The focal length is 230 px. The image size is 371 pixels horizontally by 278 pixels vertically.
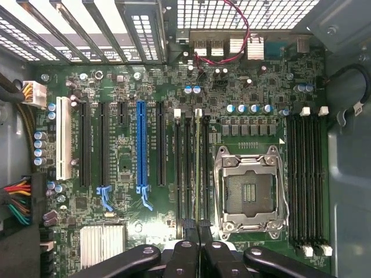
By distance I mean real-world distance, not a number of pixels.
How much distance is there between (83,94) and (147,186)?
0.401 ft

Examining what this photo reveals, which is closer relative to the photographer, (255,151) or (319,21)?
(319,21)

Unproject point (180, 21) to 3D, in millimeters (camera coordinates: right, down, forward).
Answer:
(-4, -107, 203)

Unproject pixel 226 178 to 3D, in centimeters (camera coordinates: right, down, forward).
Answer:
(4.5, 3.9, 24.7)

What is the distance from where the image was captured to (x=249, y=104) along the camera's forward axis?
0.833 feet

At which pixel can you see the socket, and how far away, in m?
(251, 192), 0.249 m

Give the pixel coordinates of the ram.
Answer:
[197,168]

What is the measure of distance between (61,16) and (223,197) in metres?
0.215

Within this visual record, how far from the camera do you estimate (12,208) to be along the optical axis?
20.3cm

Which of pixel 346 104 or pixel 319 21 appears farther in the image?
pixel 346 104

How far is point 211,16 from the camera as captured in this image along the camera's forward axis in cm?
19.7

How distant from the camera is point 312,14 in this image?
0.193m

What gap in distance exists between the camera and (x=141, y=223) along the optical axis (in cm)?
24.7

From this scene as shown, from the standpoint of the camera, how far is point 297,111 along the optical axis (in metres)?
0.238

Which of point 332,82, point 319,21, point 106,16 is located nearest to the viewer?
point 106,16

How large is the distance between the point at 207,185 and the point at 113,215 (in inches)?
4.19

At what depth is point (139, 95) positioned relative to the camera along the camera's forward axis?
251 mm

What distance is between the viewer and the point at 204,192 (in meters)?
0.248

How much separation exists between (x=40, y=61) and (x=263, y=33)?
0.230m
